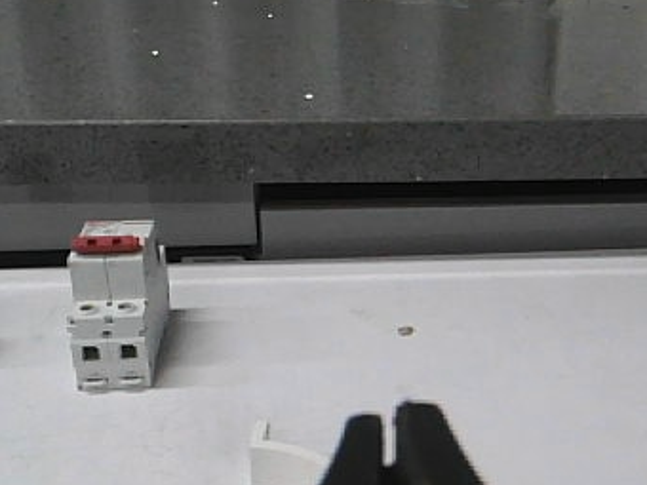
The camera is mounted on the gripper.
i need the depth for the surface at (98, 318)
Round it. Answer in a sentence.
From the look of it, the surface at (98, 318) is 45 centimeters from the camera.
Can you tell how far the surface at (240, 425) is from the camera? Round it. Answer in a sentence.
From the lens, the surface at (240, 425) is about 45 centimeters away.
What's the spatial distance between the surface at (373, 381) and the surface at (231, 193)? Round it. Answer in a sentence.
Measured in 3D, the distance from the surface at (373, 381) to the surface at (231, 193) is 17 centimeters.
